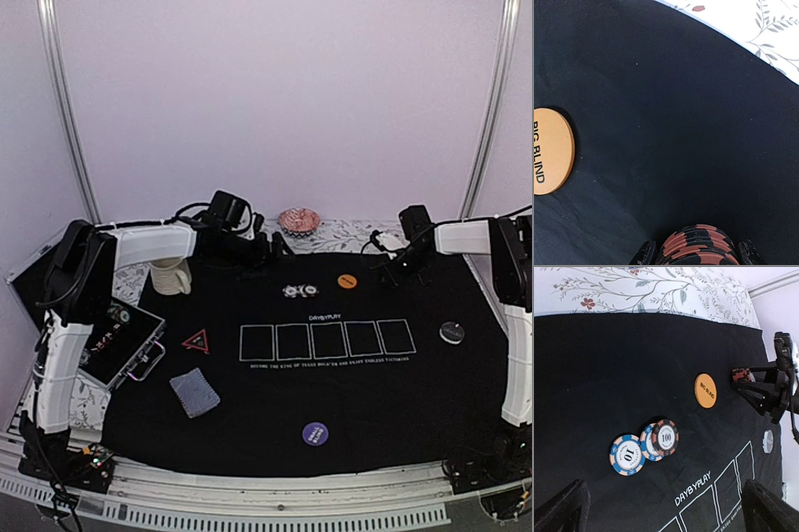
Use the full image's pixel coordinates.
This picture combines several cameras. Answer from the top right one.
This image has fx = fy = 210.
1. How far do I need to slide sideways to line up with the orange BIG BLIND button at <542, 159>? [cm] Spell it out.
left eight centimetres
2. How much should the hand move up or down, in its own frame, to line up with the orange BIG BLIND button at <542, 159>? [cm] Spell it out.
up four centimetres
